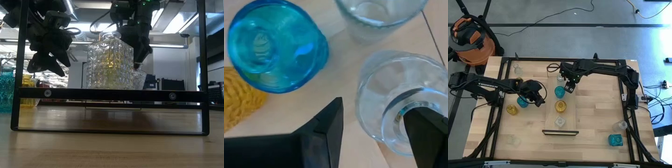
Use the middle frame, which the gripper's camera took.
How far should the jaws open to grab the teal vase located at <272, 43>? In cm, please.
6.4 cm
Tell me how far into the scene the teal vase located at <272, 43> sits, measured from the camera. In cm, please.
9.9 cm
